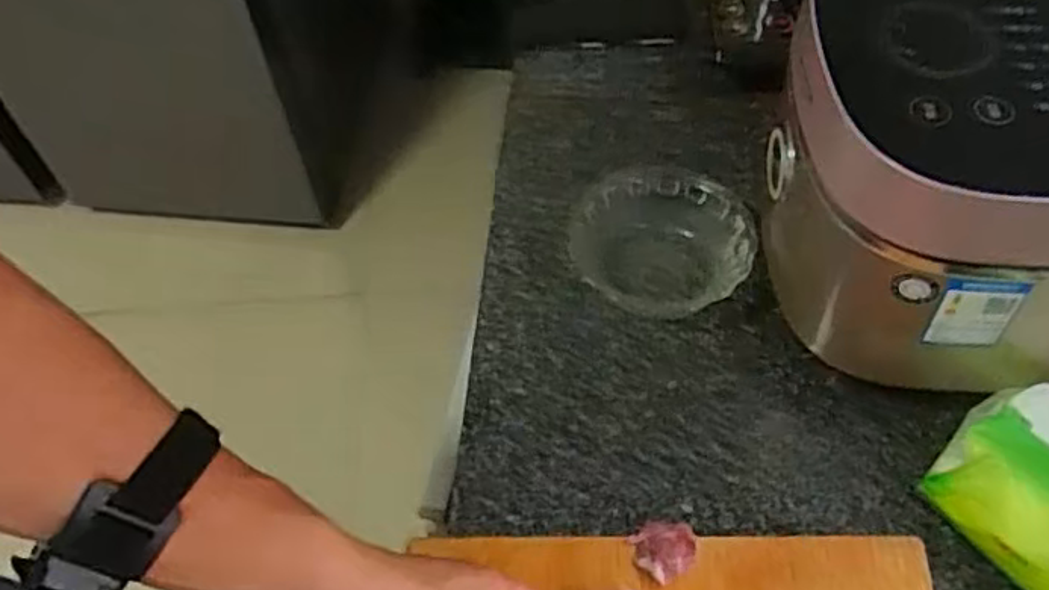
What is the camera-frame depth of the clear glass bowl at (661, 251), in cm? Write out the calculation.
Edge pixels: (567, 241), (757, 241)
True size across the view: about 14.3 cm
Size in the image = 757 - 567 = 190 px
Focal length: about 880 px
Distance from the camera = focal length * true size / size in the image = 880 * 14.3 / 190 = 66.2 cm
